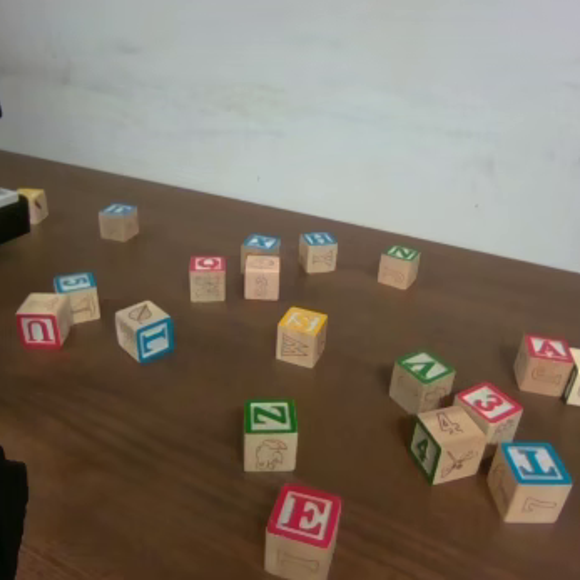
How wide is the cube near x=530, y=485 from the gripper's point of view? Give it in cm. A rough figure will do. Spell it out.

four centimetres

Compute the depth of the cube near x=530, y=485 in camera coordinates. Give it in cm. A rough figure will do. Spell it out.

twenty-eight centimetres

